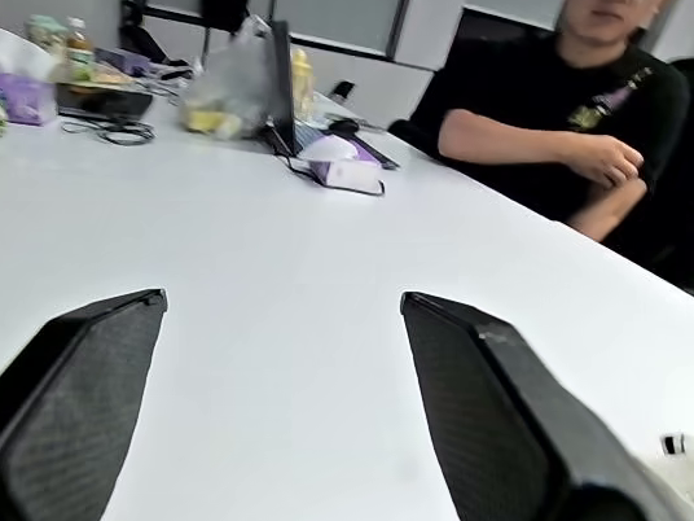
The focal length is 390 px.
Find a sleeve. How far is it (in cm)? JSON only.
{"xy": [648, 123], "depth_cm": 81.1}
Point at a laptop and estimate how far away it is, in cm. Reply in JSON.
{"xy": [288, 136], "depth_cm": 82.6}
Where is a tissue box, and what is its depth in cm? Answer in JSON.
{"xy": [29, 100], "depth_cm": 65.2}
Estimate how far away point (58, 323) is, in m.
0.071
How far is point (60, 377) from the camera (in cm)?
6.0
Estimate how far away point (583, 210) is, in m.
0.869
